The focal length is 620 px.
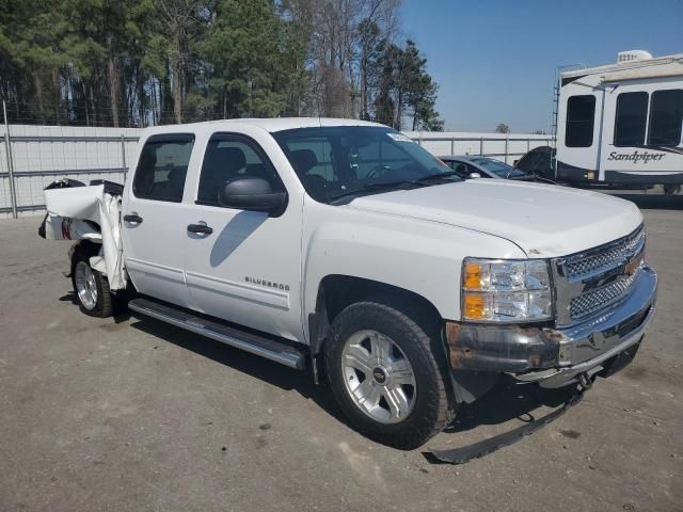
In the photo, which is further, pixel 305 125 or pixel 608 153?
pixel 608 153

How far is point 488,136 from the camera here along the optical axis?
2895cm

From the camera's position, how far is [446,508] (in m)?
3.08

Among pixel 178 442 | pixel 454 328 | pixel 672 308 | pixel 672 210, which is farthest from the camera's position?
pixel 672 210

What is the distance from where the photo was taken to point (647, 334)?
18.4 feet

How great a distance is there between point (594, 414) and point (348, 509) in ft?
6.17

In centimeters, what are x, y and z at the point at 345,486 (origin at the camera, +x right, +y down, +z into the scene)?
(2, 122, 328)

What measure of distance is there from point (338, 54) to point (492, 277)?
4272 cm

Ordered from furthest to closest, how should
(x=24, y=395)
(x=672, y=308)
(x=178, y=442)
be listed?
(x=672, y=308) > (x=24, y=395) > (x=178, y=442)

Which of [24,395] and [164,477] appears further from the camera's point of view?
[24,395]

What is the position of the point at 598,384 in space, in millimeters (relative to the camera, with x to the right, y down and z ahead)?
(1859, 932, 4512)

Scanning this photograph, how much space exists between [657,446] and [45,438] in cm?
370

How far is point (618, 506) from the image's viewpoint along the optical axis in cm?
307

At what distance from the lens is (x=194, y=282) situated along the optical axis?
15.7 ft

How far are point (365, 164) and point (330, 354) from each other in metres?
1.44

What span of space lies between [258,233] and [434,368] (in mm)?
1558

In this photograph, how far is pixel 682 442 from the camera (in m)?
3.66

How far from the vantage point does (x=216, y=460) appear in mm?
3578

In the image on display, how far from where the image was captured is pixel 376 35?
4500 centimetres

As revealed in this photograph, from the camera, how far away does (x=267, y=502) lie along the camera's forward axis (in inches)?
124

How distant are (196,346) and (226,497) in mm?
2464

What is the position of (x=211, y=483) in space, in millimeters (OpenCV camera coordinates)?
(-695, 1222, 3340)
